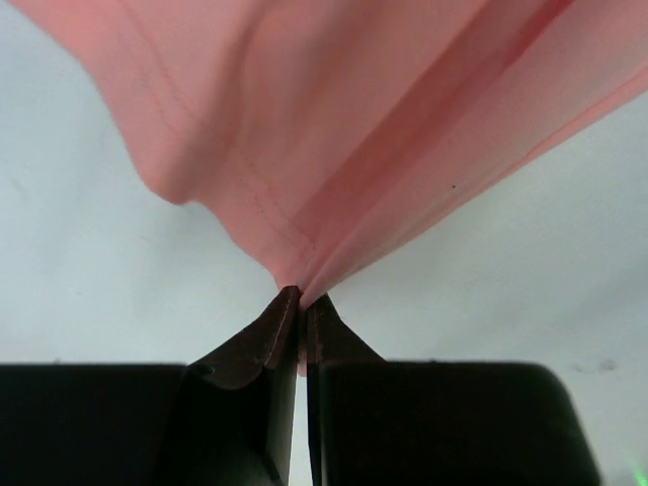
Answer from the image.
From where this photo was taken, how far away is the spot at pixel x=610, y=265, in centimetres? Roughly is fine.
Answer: 14 centimetres.
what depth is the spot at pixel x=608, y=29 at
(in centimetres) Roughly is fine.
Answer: 10 centimetres.
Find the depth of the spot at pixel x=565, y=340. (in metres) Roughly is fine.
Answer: 0.17 metres.
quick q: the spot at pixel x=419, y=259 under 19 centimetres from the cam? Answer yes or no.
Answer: Yes.
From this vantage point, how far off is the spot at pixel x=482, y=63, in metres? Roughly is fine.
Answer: 0.11 metres.
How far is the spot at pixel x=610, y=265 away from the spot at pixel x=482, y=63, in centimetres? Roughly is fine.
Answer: 9 centimetres.
